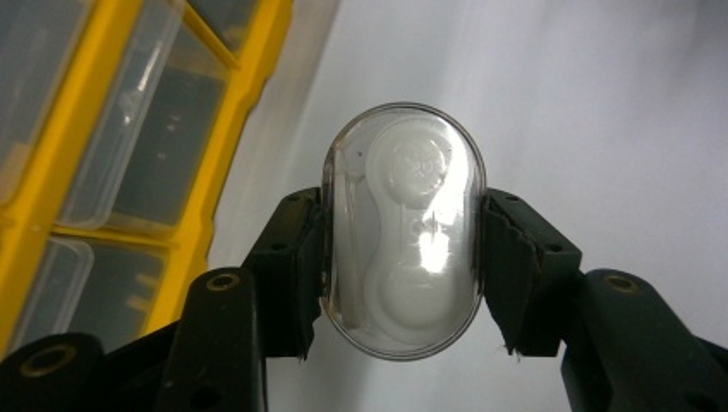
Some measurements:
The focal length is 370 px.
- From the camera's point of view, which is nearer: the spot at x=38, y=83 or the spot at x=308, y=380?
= spot at x=38, y=83
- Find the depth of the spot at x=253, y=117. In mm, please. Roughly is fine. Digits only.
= 266
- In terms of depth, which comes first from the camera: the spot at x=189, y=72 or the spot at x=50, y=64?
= spot at x=50, y=64
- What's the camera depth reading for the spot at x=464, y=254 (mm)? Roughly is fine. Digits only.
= 82
